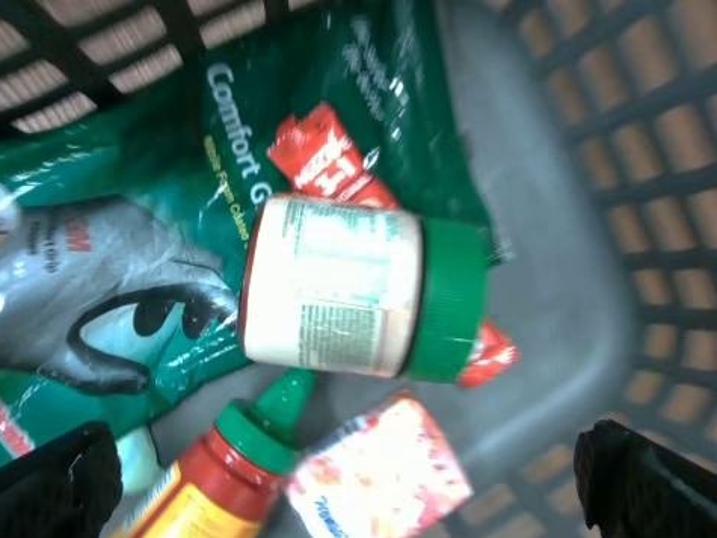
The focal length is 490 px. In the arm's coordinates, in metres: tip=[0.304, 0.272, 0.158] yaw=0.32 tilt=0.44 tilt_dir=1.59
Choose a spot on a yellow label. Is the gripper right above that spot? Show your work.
Yellow label: at (195, 522)
Where the gripper would land: (321, 358)
Offset right in the image ≈ -0.048 m
Offset up in the image ≈ -0.068 m
Image right, in the arm's axes = (cos(yaw), sin(yaw)) = (cos(0.32), sin(0.32)) = (0.949, 0.315)
Image up, in the arm's axes = (-sin(yaw), cos(yaw)) = (-0.315, 0.949)
Move = offset right × image right + offset up × image up = -0.048 × (0.949, 0.315) + (-0.068) × (-0.315, 0.949) = (-0.024, -0.080) m
New position = tip + move = (0.304, 0.272) + (-0.024, -0.080) = (0.280, 0.192) m
Length of the move = √((-0.024)² + (-0.080)²) = 0.084 m
Lined up (within 0.02 m)? 0.084 ≥ 0.02, so no
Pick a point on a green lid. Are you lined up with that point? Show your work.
Green lid: at (255, 428)
Where the gripper would land: (321, 358)
Offset right in the image ≈ -0.025 m
Offset up in the image ≈ -0.035 m
Image right, in the arm's axes = (cos(yaw), sin(yaw)) = (cos(0.32), sin(0.32)) = (0.949, 0.315)
Image up, in the arm's axes = (-sin(yaw), cos(yaw)) = (-0.315, 0.949)
Move = offset right × image right + offset up × image up = -0.025 × (0.949, 0.315) + (-0.035) × (-0.315, 0.949) = (-0.013, -0.041) m
New position = tip + move = (0.304, 0.272) + (-0.013, -0.041) = (0.291, 0.231) m
Length of the move = √((-0.013)² + (-0.041)²) = 0.043 m
Lined up (within 0.02 m)? 0.043 ≥ 0.02, so no
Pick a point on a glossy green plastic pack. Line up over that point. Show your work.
Glossy green plastic pack: at (61, 236)
Where the gripper would land: (321, 358)
Offset right in the image ≈ -0.091 m
Offset up in the image ≈ 0.042 m
Image right, in the arm's axes = (cos(yaw), sin(yaw)) = (cos(0.32), sin(0.32)) = (0.949, 0.315)
Image up, in the arm's axes = (-sin(yaw), cos(yaw)) = (-0.315, 0.949)
Move = offset right × image right + offset up × image up = -0.091 × (0.949, 0.315) + 0.042 × (-0.315, 0.949) = (-0.100, 0.011) m
New position = tip + move = (0.304, 0.272) + (-0.100, 0.011) = (0.204, 0.283) m
Length of the move = √((-0.100)² + 0.011²) = 0.101 m
Lined up already (within 0.02 m)? 0.101 ≥ 0.02, so no
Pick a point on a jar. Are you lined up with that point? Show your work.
Jar: at (363, 293)
Where the gripper would land: (321, 358)
Offset right in the image ≈ 0.013 m
Offset up in the image ≈ 0.023 m
Image right, in the arm's axes = (cos(yaw), sin(yaw)) = (cos(0.32), sin(0.32)) = (0.949, 0.315)
Image up, in the arm's axes = (-sin(yaw), cos(yaw)) = (-0.315, 0.949)
Move = offset right × image right + offset up × image up = 0.013 × (0.949, 0.315) + 0.023 × (-0.315, 0.949) = (0.005, 0.026) m
New position = tip + move = (0.304, 0.272) + (0.005, 0.026) = (0.309, 0.298) m
Length of the move = √(0.005² + 0.026²) = 0.026 m
Lined up (within 0.02 m)? 0.026 ≥ 0.02, so no
